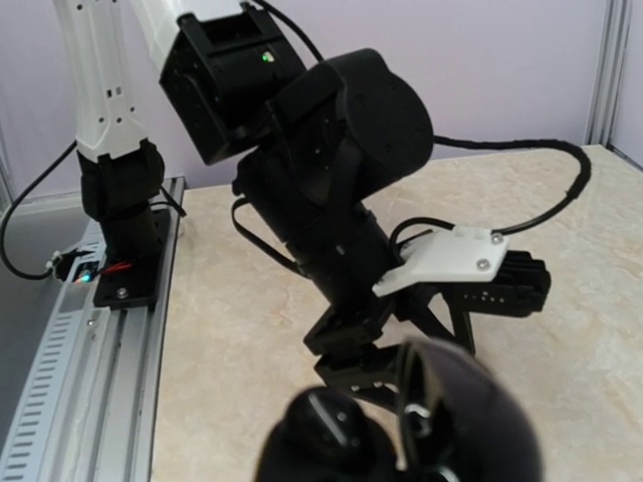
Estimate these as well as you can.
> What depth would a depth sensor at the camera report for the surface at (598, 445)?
345 millimeters
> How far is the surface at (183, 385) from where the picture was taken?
427 millimeters
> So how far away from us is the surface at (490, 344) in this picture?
446 millimeters
